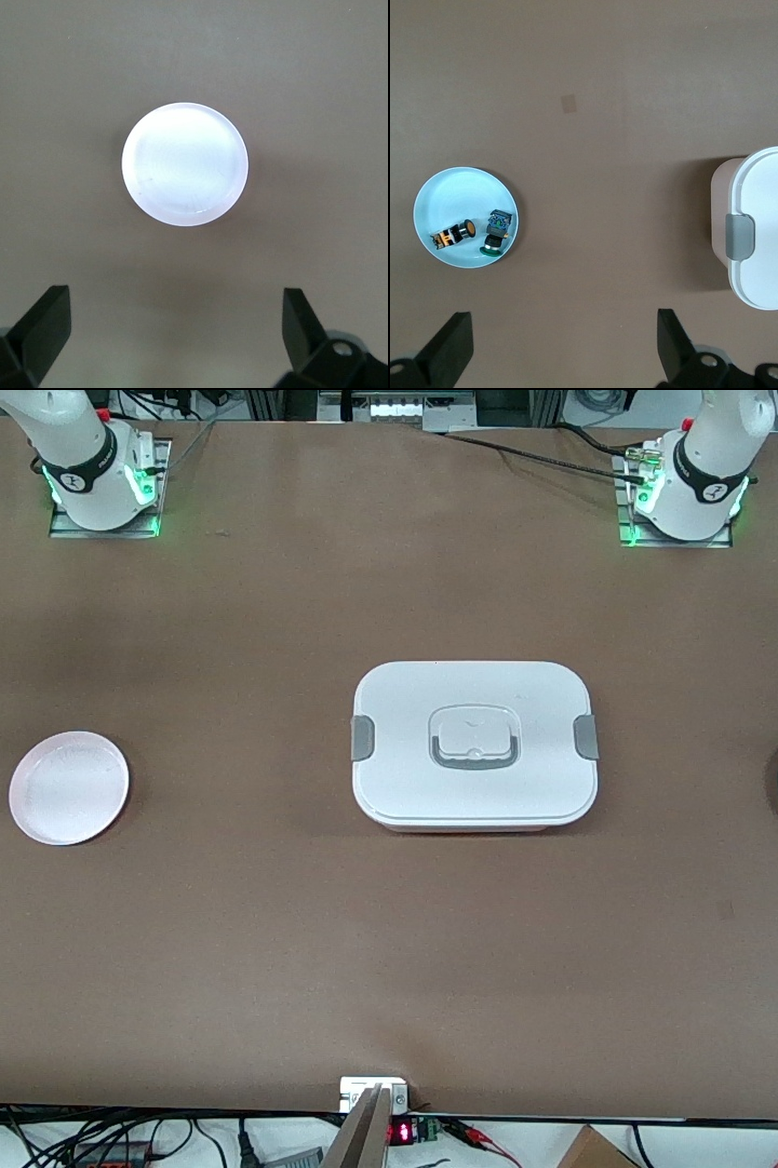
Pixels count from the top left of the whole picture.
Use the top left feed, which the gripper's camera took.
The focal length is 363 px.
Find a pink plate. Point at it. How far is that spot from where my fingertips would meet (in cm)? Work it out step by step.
Where the fingertips would meet: at (180, 297), depth ~ 16.4 cm
Pink plate: at (184, 164), depth ~ 54.7 cm
Ahead = object depth - fingertip depth = 54.7 - 16.4 = 38.3 cm
Right of the fingertips ~ -1.9 cm
Down from the fingertips ~ -6.0 cm
Total distance = sqrt(ahead**2 + right**2 + down**2) = sqrt(38.3**2 + (-1.9)**2 + (-6.0)**2) = 38.8 cm
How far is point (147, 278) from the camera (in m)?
0.59
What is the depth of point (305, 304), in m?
0.13
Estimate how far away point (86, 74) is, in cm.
52.5
